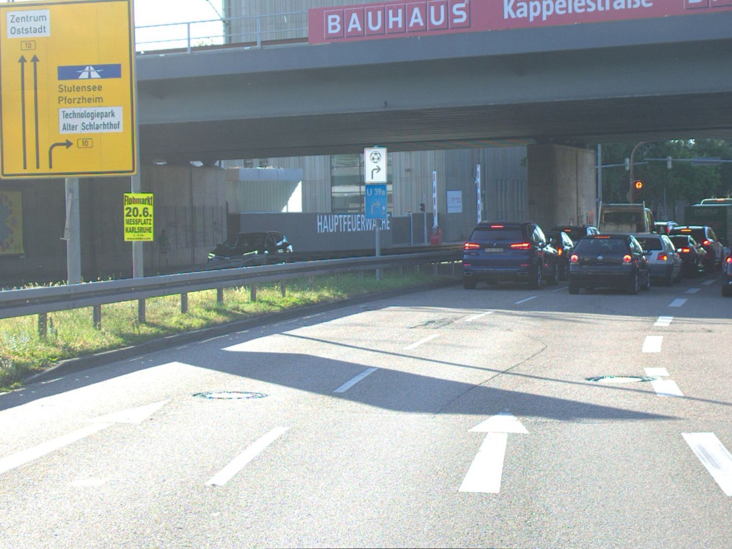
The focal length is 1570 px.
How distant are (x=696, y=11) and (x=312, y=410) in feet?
92.0

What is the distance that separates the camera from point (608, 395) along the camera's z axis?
50.7 feet

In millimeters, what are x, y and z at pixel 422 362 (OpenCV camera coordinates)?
(681, 1063, 19014)

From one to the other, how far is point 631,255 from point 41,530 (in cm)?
2958

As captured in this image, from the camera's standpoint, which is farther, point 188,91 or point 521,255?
point 188,91

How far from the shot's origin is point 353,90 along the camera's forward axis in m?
46.6

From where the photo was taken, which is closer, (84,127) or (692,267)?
(84,127)

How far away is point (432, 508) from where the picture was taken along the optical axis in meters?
9.14

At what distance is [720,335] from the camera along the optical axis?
940 inches

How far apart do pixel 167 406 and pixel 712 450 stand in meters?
5.11

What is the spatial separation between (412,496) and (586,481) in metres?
1.23

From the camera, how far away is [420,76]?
45.5m

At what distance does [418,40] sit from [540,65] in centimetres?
352

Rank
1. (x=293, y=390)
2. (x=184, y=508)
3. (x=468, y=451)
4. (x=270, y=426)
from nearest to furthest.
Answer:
(x=184, y=508), (x=468, y=451), (x=270, y=426), (x=293, y=390)

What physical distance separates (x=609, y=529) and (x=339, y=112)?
39.4 metres

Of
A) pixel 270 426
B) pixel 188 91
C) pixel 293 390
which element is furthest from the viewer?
pixel 188 91

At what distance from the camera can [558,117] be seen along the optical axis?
52.0 m

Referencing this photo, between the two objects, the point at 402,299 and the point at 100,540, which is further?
the point at 402,299

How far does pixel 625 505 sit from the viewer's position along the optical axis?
9.27 m

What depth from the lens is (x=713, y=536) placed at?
8294 millimetres

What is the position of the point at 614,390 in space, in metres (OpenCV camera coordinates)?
(2.54, 1.18, 16.00)

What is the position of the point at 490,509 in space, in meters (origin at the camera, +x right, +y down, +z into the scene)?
(0.72, 1.35, 9.03)

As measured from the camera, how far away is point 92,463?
10.6 meters
